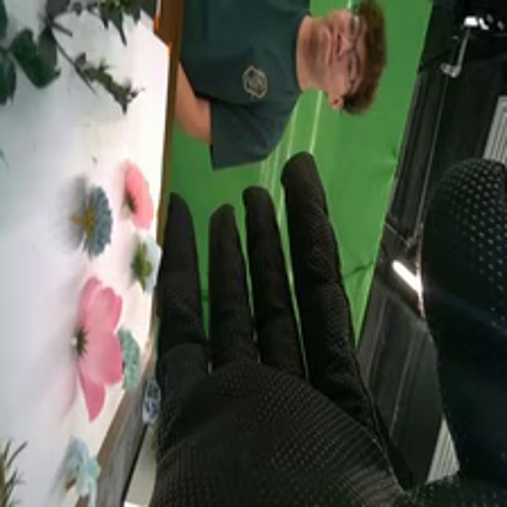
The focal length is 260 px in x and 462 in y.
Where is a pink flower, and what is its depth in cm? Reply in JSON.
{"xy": [98, 345], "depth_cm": 23.9}
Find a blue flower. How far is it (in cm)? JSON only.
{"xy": [130, 351], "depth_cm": 33.7}
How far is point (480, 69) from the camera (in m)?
2.029
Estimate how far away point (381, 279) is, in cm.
268.5
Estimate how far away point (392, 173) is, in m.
1.454
